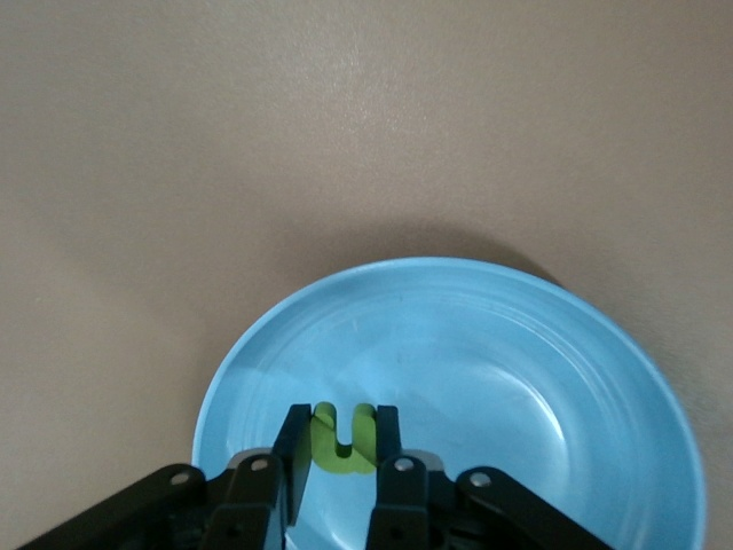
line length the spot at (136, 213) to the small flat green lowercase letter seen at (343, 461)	140 millimeters
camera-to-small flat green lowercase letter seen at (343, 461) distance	151 millimeters
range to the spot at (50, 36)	188 millimeters
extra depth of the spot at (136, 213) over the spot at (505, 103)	27 millimeters
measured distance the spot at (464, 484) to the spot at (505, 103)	137 millimeters
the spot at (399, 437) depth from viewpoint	136 millimeters
